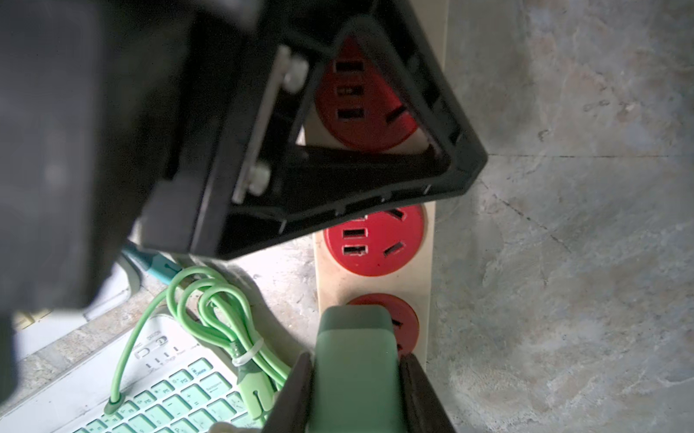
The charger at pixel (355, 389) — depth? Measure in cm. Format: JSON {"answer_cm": 7.9}
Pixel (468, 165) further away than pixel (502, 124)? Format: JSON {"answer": false}
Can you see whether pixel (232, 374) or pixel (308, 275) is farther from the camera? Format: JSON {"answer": "pixel (232, 374)"}
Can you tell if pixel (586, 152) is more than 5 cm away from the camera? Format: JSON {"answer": true}
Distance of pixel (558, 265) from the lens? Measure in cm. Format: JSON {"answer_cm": 14.5}
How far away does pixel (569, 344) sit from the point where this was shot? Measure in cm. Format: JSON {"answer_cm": 16.1}
